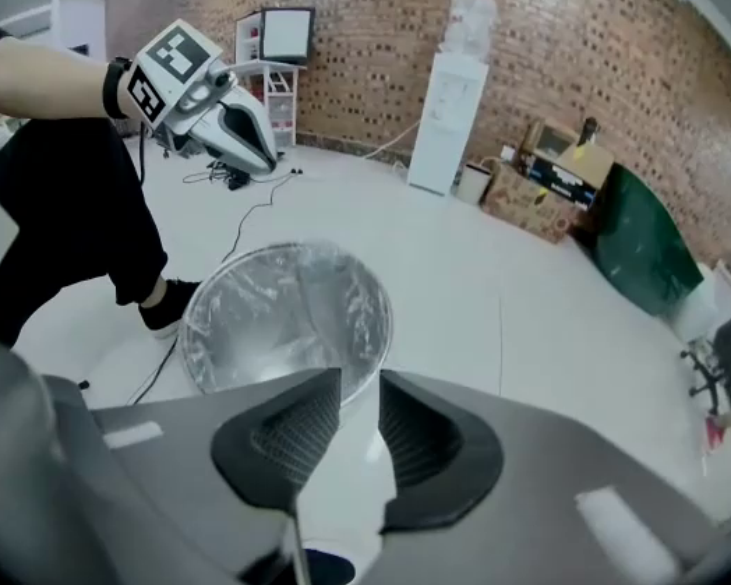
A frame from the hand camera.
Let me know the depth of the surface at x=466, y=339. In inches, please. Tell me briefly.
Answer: The surface at x=466, y=339 has a depth from the camera of 23.1 inches.
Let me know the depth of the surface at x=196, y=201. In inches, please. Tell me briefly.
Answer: The surface at x=196, y=201 has a depth from the camera of 33.9 inches.
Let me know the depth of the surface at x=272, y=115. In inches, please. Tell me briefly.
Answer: The surface at x=272, y=115 has a depth from the camera of 53.6 inches.
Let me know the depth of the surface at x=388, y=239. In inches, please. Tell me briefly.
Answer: The surface at x=388, y=239 has a depth from the camera of 33.6 inches.
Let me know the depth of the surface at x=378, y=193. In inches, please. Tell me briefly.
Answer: The surface at x=378, y=193 has a depth from the camera of 44.9 inches.
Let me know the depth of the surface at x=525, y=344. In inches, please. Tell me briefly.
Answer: The surface at x=525, y=344 has a depth from the camera of 23.5 inches.
